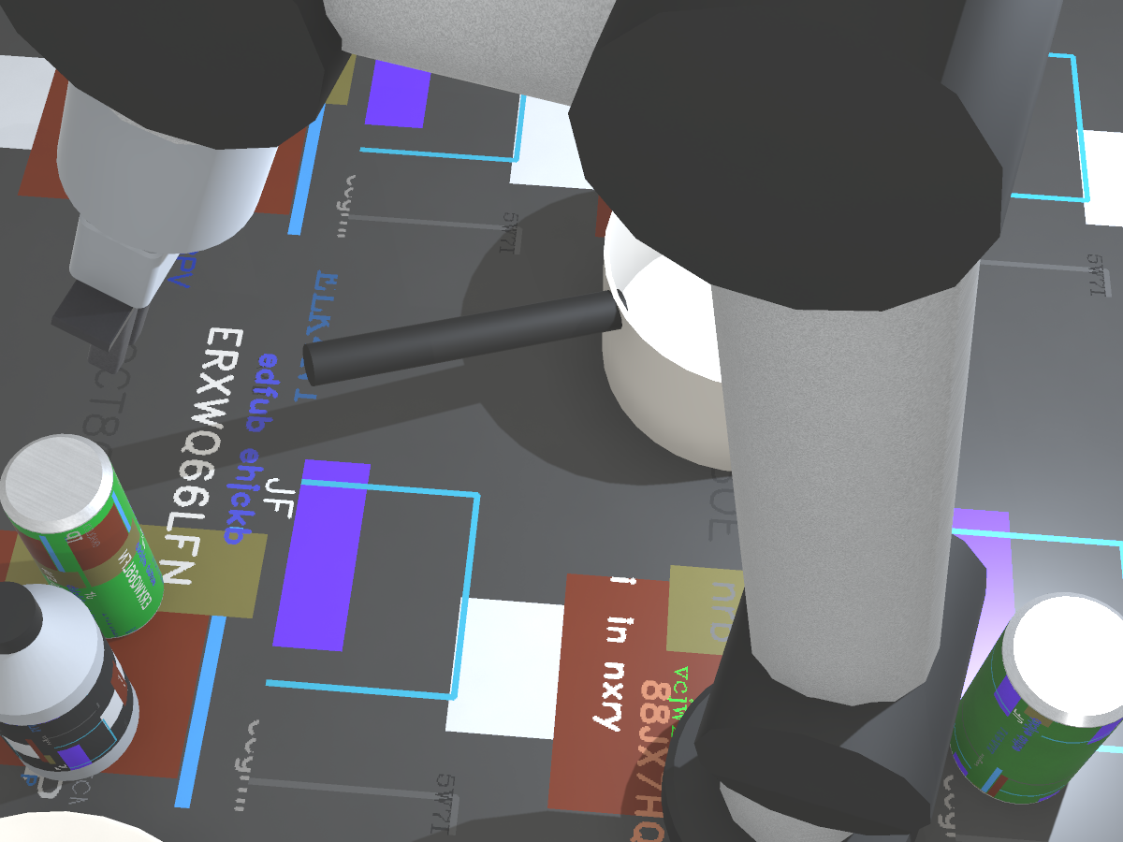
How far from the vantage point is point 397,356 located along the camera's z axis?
0.845m

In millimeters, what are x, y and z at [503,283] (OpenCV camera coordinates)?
(-35, -83, 1006)

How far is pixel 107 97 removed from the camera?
46.5cm

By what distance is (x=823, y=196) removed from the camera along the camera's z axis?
36.4 centimetres

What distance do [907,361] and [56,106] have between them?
0.771 m

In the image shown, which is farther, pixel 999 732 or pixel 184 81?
pixel 999 732

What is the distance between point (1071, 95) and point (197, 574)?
2.076 ft

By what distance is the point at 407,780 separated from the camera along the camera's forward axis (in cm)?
85.1

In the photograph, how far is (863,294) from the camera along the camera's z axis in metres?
0.388

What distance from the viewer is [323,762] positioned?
0.855 meters

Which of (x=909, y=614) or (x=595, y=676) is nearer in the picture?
(x=909, y=614)

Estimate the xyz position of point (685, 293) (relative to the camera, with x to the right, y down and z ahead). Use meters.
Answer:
(0.074, -0.076, 0.999)

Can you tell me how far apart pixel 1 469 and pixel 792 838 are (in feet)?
1.579

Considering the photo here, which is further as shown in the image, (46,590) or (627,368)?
(627,368)

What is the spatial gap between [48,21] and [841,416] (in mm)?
240

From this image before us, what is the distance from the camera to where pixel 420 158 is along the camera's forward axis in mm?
1053

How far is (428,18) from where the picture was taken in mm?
402
